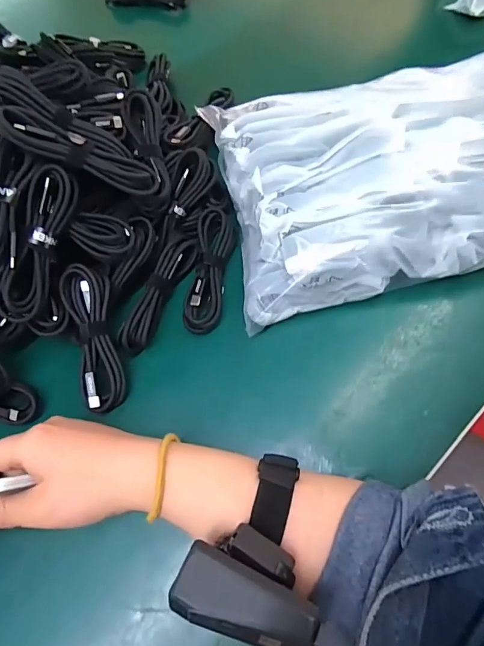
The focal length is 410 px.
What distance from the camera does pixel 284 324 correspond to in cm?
38.7

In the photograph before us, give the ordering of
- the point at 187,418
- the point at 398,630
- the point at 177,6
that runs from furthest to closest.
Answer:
1. the point at 177,6
2. the point at 187,418
3. the point at 398,630

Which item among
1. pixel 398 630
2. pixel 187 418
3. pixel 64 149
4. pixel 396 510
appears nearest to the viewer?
pixel 398 630

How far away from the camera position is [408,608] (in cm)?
19.7

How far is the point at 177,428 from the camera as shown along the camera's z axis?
356mm

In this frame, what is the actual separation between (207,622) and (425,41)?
774 millimetres

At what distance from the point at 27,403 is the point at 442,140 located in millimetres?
385

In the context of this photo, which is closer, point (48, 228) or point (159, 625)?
point (48, 228)

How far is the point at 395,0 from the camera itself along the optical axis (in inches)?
24.35

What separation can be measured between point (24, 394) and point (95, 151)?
0.195 m

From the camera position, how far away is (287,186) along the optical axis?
1.062 ft

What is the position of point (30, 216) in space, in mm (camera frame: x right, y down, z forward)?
(-153, -77, 291)

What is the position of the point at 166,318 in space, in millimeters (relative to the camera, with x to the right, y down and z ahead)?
(-67, -4, 359)

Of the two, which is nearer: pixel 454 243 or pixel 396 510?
pixel 396 510

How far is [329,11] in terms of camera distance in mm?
671

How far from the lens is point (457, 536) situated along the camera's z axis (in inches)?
7.58

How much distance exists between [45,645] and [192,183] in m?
0.379

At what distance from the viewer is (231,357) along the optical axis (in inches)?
14.84

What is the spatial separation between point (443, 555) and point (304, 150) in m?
0.294

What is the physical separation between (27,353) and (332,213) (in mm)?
276

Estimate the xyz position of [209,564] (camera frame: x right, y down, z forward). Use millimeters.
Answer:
(-17, 124, 213)

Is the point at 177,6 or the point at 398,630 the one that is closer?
the point at 398,630

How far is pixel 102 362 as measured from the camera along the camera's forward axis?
31.7 centimetres
